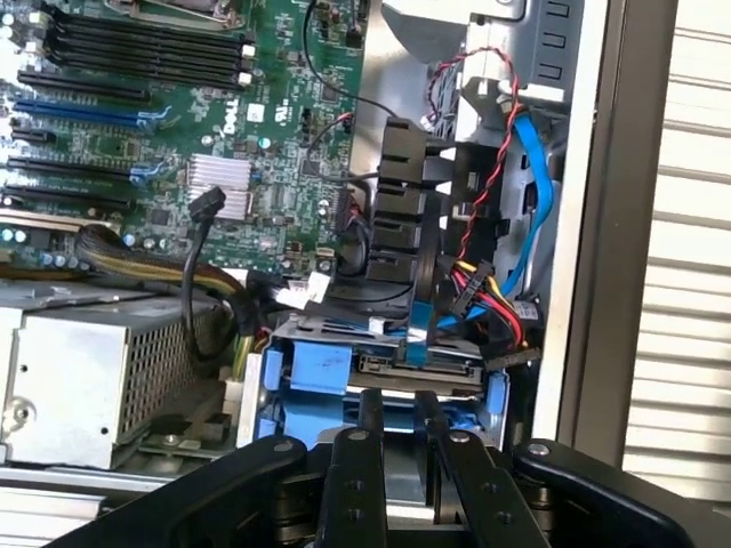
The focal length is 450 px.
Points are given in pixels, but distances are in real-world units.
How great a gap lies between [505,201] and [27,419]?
26.3 centimetres

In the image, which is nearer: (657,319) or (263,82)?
(263,82)

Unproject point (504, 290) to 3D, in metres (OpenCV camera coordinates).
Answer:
(0.075, 0.006, 0.241)

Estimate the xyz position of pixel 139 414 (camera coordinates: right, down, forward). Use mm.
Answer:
(-109, 66, 216)

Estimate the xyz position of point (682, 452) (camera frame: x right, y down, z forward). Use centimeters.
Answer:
(28.1, 15.4, 39.3)

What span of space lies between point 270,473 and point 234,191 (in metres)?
0.273

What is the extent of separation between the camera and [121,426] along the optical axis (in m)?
0.198

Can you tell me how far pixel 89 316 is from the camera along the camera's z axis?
0.208 meters

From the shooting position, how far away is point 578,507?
94mm

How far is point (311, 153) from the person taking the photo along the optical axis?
0.344 metres

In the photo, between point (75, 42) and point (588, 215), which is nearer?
point (588, 215)

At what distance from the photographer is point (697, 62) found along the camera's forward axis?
0.387m

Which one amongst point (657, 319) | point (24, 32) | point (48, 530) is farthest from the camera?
point (657, 319)

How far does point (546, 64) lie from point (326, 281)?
18.8 centimetres

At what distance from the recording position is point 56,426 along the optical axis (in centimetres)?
19.1

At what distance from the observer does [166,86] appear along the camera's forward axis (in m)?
0.336

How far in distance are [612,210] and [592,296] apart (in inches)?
1.55

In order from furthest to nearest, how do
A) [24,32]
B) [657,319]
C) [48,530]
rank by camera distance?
[657,319] → [24,32] → [48,530]

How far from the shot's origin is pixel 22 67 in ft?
1.078

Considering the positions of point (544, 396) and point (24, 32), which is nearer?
point (544, 396)

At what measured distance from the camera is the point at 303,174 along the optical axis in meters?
0.343

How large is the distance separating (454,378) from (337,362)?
0.056 meters

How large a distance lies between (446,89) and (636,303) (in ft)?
0.636
